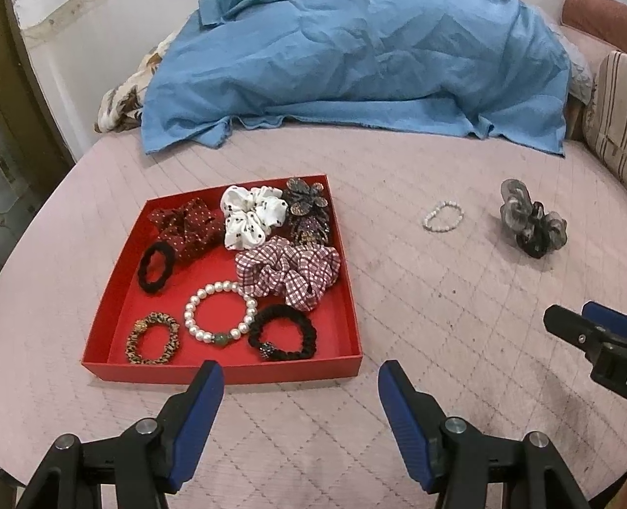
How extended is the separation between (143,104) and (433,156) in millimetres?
614

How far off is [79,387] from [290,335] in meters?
0.22

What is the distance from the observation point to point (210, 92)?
52.5 cm

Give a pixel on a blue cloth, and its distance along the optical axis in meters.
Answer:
(354, 57), 0.485 meters

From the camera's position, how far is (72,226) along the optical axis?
0.41m

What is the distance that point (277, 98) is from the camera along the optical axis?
0.54m

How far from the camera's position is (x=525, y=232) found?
0.28 meters

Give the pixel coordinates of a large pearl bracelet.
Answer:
(220,313)

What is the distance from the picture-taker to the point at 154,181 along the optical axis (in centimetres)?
45.9

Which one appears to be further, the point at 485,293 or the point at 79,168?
the point at 79,168

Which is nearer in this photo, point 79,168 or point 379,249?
point 379,249

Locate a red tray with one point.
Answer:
(227, 373)

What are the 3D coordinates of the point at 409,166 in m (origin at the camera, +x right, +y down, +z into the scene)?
(0.145, -0.135, 0.428)

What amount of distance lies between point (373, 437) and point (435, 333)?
106 mm

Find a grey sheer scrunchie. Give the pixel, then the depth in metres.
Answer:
[533,226], 0.278 metres

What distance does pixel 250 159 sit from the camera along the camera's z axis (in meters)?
0.47

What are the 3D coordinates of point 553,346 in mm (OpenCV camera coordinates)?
(235, 80, 212)

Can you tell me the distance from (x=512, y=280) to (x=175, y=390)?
0.35 metres

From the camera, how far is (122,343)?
9.40 inches

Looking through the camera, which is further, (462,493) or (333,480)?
(333,480)

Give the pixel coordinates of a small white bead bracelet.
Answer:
(443,217)

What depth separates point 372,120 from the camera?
0.54 metres
